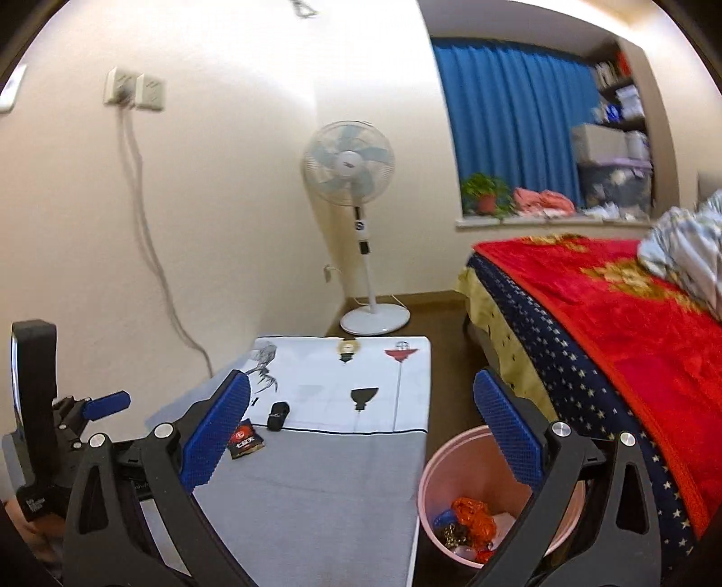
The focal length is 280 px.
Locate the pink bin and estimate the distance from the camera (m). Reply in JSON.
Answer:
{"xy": [451, 470], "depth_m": 0.372}

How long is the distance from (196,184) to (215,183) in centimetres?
8.2

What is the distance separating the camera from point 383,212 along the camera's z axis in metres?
1.582

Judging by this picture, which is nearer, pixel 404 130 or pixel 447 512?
pixel 447 512

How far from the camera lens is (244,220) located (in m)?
0.766

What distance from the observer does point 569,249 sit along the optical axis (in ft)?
2.661

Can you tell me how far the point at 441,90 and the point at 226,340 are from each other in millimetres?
1706

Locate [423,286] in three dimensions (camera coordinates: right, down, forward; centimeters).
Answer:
(38.8, -6.0, 171.0)

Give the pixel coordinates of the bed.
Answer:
[623, 325]

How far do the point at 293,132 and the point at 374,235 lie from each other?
77.0 cm

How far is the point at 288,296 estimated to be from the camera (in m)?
1.025

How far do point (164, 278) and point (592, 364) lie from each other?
768mm

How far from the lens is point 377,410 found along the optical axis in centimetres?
46.9

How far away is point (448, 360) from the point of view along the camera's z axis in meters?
1.184

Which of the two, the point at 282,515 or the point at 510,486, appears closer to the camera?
the point at 282,515

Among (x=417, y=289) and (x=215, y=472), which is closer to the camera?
(x=215, y=472)

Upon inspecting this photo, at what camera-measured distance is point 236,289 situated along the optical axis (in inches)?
28.05

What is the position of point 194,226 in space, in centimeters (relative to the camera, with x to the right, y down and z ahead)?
(-39.0, -16.3, 55.0)

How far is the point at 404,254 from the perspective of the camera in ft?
5.416
